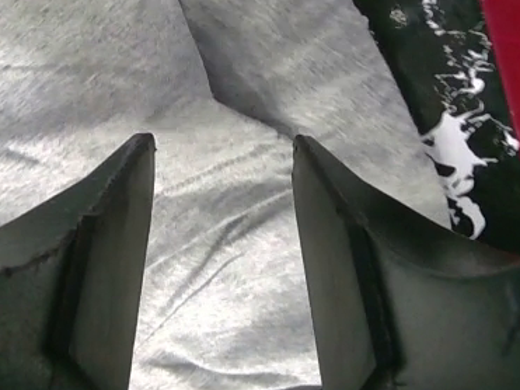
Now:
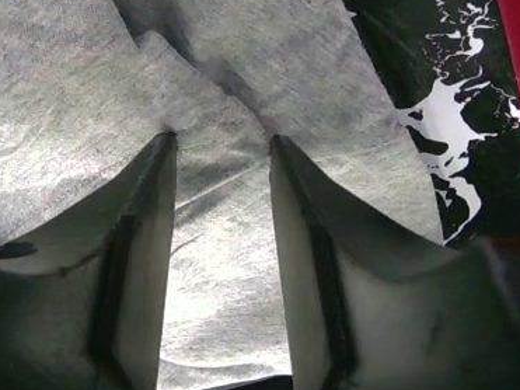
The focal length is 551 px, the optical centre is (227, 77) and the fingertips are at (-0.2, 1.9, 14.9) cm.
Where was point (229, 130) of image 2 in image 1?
[279, 159]
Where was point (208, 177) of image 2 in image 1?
[256, 196]
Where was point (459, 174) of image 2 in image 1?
[465, 194]
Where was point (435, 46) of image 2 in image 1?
[443, 84]
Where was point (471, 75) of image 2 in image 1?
[474, 108]
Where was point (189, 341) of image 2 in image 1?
[225, 350]
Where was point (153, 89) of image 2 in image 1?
[219, 123]
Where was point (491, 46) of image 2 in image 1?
[490, 86]
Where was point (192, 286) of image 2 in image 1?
[233, 297]
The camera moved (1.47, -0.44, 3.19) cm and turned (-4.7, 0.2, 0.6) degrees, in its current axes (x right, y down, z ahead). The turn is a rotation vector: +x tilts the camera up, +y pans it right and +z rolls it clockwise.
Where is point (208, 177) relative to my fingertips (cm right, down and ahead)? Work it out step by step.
Match in image 1: (256, 196)
Lens distortion: small
Without the rotation = (256, 196) rotated by (4.7, -0.2, -0.6) degrees = (255, 149)
Parallax in x = 255 - 208 = 47 px
Pixels from centre = 255 - 227 = 28 px
Depth = (focal length * move right - pixels from centre * move ahead) / parallax = (551 * 1.47 - 28 * 3.19) / 47 = (809.97 - 89.32) / 47 = 720.65 / 47 = 15.3 cm
Right of the camera = (x - centre x) * depth / focal length = (208 - 227) * 15.3 / 551 = -0.5 cm
Down from the camera = (y - centre y) * depth / focal length = (177 - 77) * 15.3 / 551 = 2.8 cm
From the fingertips = (right, down, depth) - fingertips = (-0.5, 2.8, 15.3) - (-0.2, 1.9, 14.9) = (-0.3, 0.9, 0.4) cm
Between the fingers? yes
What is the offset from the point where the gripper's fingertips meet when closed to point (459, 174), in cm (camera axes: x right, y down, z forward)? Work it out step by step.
Match in image 1: (465, 194)
Lens distortion: small
Without the rotation = (465, 194) rotated by (4.7, -0.2, -0.6) degrees = (460, 145)
Parallax in y = 145 - 174 = -29 px
Pixels from centre = 145 - 77 = 68 px
Depth = (focal length * move down - pixels from centre * move ahead) / parallax = (551 * (-0.44) - 68 * 3.19) / (-29) = (-242.44 - 216.92) / (-29) = -459.36 / (-29) = 15.8 cm
Right of the camera = (x - centre x) * depth / focal length = (459 - 227) * 15.8 / 551 = 6.7 cm
Down from the camera = (y - centre y) * depth / focal length = (174 - 77) * 15.8 / 551 = 2.8 cm
From the fingertips = (right, down, depth) - fingertips = (6.7, 2.8, 15.8) - (-0.2, 1.9, 14.9) = (6.9, 0.9, 0.9) cm
Between the fingers? no
